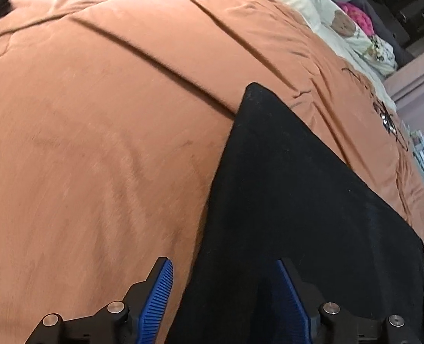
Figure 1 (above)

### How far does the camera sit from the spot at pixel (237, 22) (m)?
Looks like 0.406 meters.

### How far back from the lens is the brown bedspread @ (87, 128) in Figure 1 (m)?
That's 0.159 meters.

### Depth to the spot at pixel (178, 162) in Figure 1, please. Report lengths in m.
Its depth is about 0.184 meters.

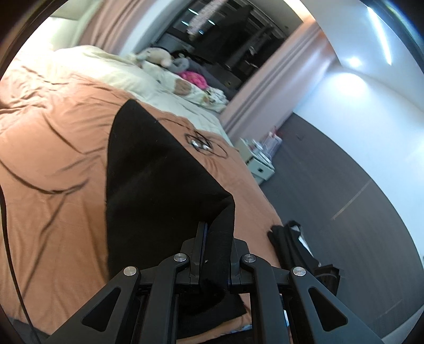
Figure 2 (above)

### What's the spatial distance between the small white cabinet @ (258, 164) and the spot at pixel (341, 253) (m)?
1.251 meters

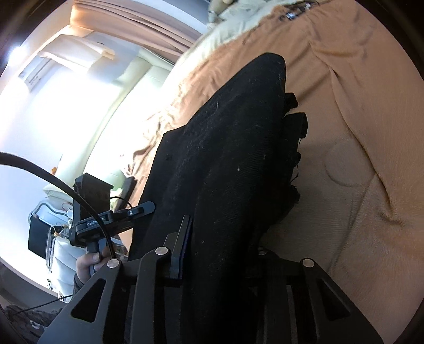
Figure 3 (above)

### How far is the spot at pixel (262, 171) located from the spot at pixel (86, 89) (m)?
Around 1.474 meters.

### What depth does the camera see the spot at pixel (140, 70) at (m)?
Estimated at 1.141 meters.

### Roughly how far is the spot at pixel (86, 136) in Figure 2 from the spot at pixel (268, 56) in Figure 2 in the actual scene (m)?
About 2.044 meters, straight-line.

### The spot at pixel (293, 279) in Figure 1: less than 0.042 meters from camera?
No

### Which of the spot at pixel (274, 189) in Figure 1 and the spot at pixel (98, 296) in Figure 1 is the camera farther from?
Probably the spot at pixel (274, 189) in Figure 1.

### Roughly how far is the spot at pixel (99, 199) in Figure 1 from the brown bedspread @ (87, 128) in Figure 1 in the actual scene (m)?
Around 0.059 meters, point to point.

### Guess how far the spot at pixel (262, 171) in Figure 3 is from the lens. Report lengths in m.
0.071 meters, roughly.

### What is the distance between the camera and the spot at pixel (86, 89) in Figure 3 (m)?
0.887 meters from the camera.

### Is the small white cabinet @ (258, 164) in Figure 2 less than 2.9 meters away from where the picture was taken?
Yes

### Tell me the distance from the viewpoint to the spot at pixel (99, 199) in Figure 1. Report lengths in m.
0.141 meters.

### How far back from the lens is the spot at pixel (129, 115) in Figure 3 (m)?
Around 1.089 meters.

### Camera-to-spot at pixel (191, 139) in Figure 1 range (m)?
Its depth is about 0.203 meters.

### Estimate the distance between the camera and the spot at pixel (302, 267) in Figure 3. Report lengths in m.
Depth: 0.060 meters.

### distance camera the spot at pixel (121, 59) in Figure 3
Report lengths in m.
Somewhere near 1.024 meters.

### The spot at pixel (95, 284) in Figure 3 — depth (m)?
The camera is 0.048 meters from the spot at pixel (95, 284) in Figure 3.

